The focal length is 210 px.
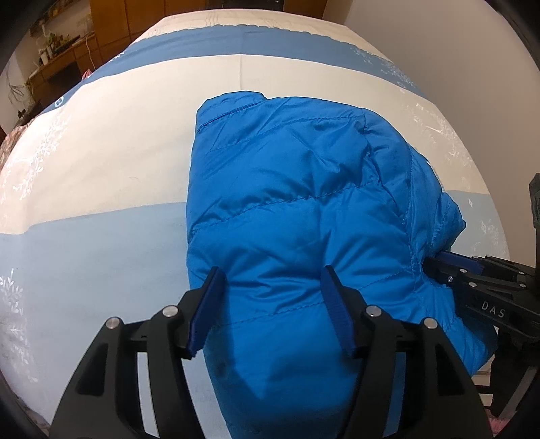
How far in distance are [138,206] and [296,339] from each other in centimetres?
18.3

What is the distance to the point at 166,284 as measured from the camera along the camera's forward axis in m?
0.151

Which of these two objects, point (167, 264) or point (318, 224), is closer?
point (318, 224)

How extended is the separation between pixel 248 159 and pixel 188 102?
0.608ft

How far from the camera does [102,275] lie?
0.464 feet

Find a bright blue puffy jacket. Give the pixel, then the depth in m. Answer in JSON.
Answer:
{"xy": [296, 202], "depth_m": 0.122}

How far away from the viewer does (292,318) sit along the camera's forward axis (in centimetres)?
10.0

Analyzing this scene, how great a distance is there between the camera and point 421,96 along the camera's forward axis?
0.405m

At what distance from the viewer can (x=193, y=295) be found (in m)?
0.087

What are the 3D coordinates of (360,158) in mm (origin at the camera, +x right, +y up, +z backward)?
(61, 44, -127)

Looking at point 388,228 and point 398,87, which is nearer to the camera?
point 388,228

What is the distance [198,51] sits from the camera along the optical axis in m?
0.291

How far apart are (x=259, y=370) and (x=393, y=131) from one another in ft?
0.621

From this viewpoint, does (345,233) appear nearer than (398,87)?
Yes

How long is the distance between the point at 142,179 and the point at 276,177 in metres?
0.154

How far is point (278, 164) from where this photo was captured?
12.7 cm

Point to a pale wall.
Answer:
(472, 67)

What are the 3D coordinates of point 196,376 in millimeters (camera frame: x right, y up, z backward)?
(-58, -118, -122)

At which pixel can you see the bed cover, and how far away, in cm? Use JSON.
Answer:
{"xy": [101, 152], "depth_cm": 18.8}

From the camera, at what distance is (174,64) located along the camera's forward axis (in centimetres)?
27.8
